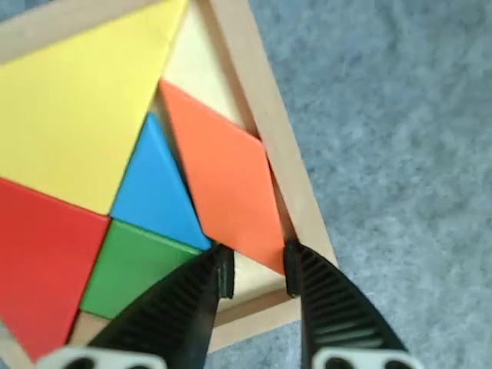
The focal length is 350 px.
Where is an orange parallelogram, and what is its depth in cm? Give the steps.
Pixel: (223, 180)
Edge pixels: (188, 187), (268, 164)
Apparent size = √((268 - 188)² + (187 - 164)²) = 83 px
Physical size ≈ 2.7 cm
Distance from the camera = focal length · physical size / apparent size = 350 · 2.7 / 83 = 11.4 cm
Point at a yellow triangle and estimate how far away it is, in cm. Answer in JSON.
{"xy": [76, 107], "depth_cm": 9.6}
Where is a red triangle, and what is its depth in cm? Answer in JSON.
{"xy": [38, 261], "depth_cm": 11.1}
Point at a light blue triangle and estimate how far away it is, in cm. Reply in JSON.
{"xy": [154, 193], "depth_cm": 10.8}
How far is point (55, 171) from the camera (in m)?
0.102
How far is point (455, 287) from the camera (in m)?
0.136
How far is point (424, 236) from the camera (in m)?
0.128
